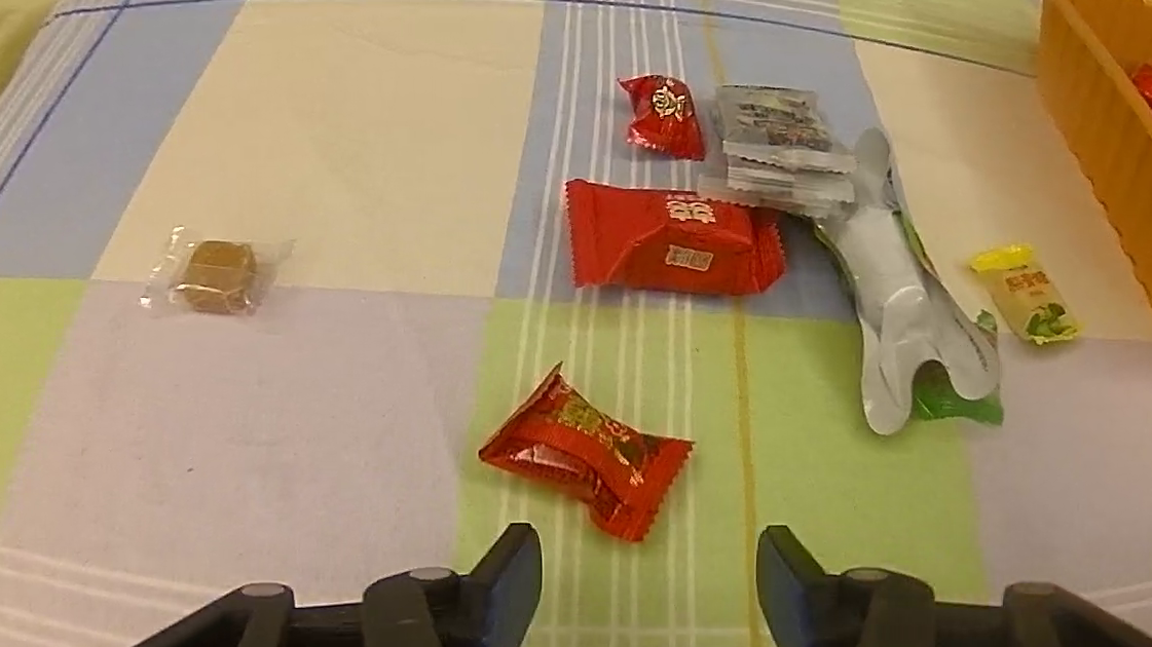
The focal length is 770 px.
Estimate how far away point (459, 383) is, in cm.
21.7
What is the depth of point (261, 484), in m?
0.190
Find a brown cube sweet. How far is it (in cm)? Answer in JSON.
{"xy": [218, 280], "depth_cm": 21.1}
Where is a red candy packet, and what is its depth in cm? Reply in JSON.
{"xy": [560, 443], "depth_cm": 19.1}
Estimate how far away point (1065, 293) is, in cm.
27.5
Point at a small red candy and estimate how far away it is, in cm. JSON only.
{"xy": [663, 105], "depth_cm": 27.1}
